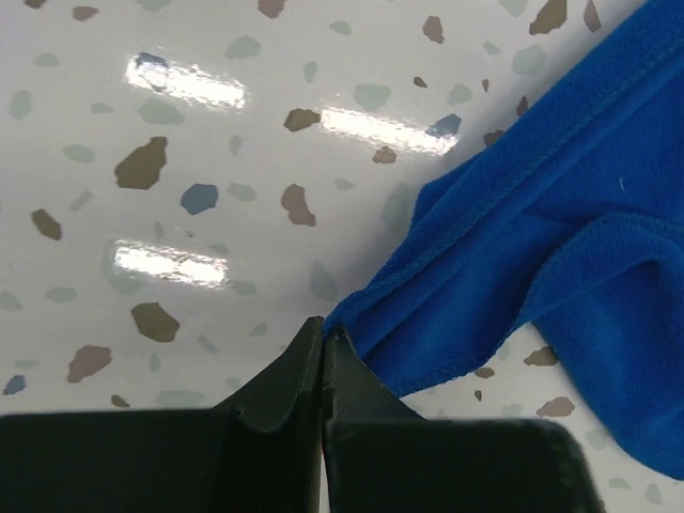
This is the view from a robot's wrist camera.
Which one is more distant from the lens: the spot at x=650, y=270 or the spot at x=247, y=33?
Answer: The spot at x=650, y=270.
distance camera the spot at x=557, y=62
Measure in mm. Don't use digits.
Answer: One hundred eighty-three millimetres.
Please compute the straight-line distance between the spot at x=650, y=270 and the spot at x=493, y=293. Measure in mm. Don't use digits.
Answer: Seventy-six millimetres.
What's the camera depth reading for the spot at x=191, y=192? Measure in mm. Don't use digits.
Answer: One hundred seventy-two millimetres.
